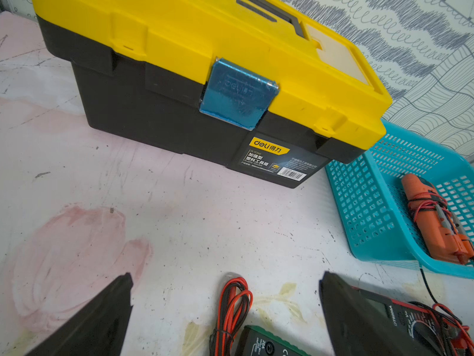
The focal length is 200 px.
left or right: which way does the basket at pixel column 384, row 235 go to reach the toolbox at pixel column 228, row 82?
left
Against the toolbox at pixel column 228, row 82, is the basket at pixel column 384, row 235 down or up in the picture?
down
